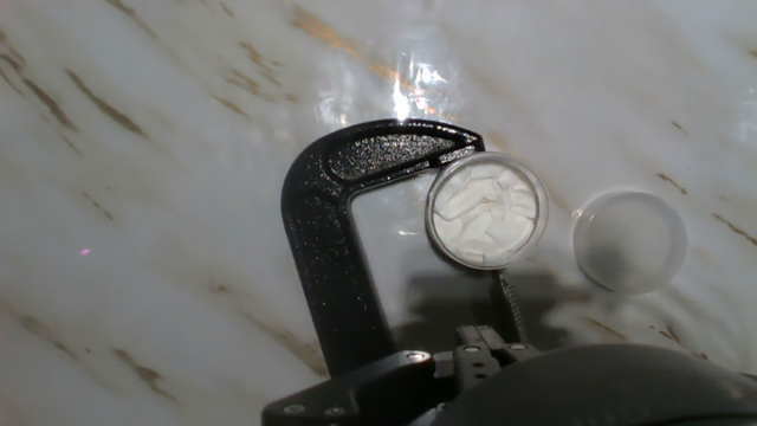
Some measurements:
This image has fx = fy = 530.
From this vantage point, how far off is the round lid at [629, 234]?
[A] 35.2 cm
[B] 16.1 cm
A
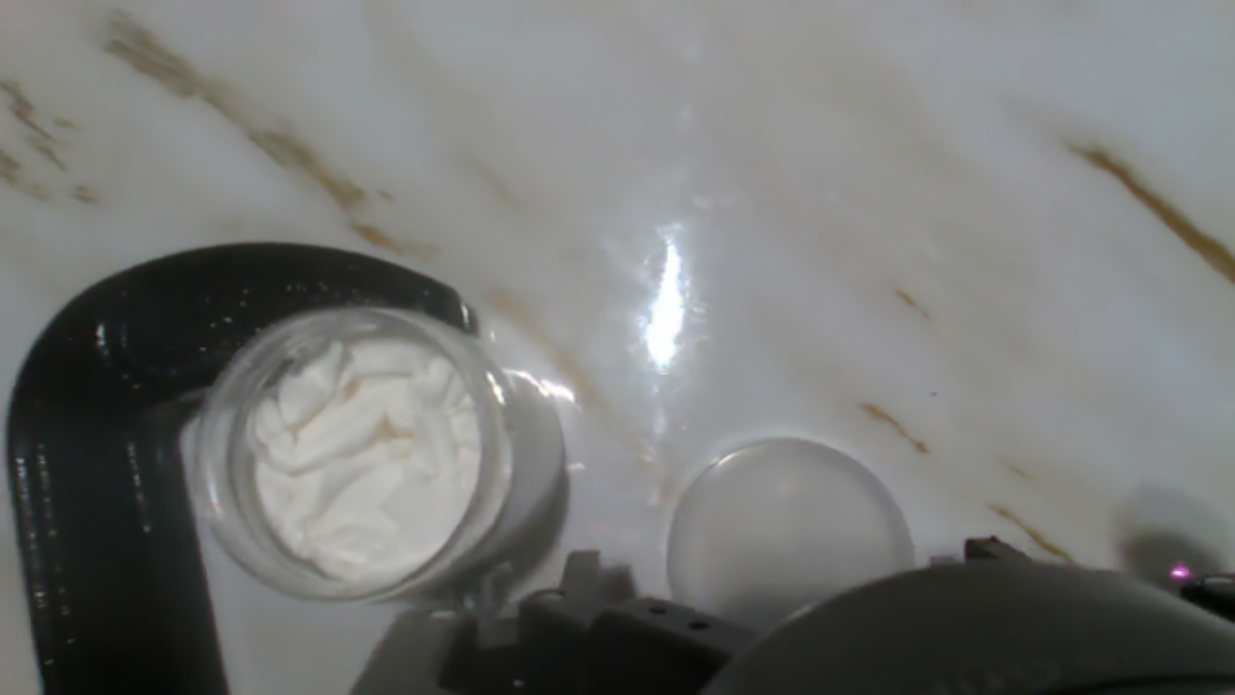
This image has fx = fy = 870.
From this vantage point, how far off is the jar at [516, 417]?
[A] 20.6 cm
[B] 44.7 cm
A
